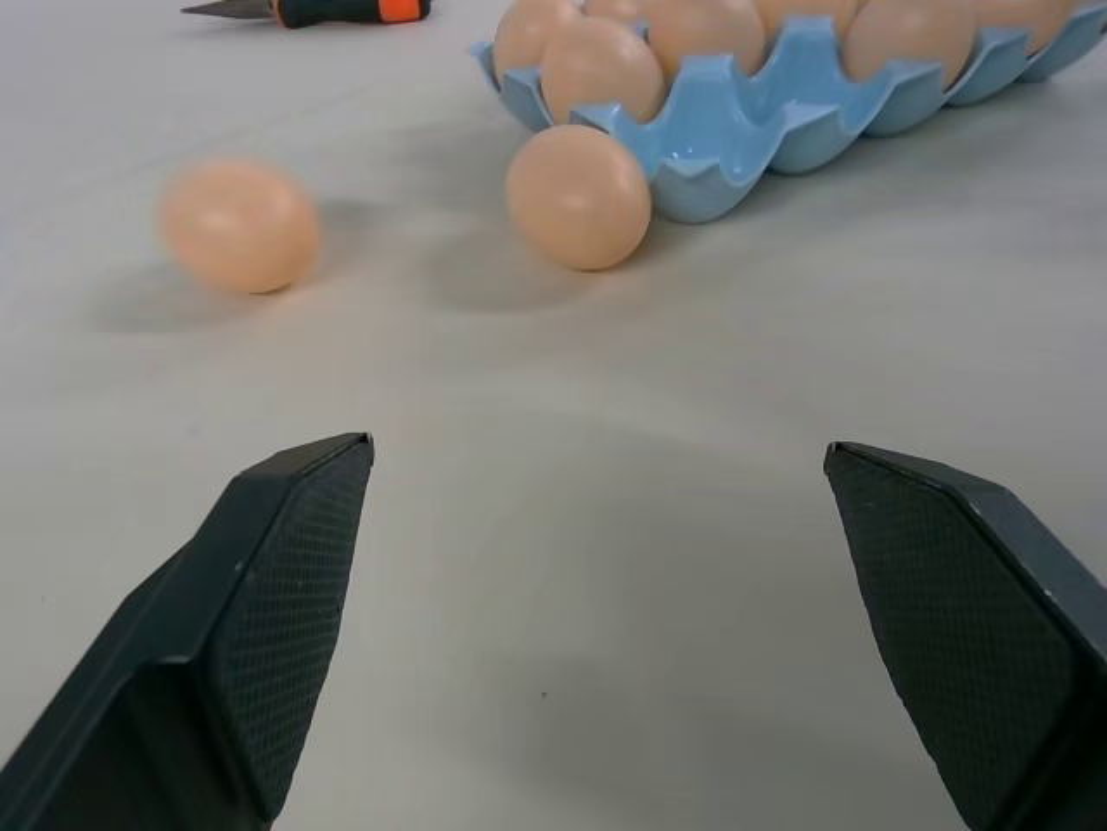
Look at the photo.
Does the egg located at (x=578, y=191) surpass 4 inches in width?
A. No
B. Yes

A.

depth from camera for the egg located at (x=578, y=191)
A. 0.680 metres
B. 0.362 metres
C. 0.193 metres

C.

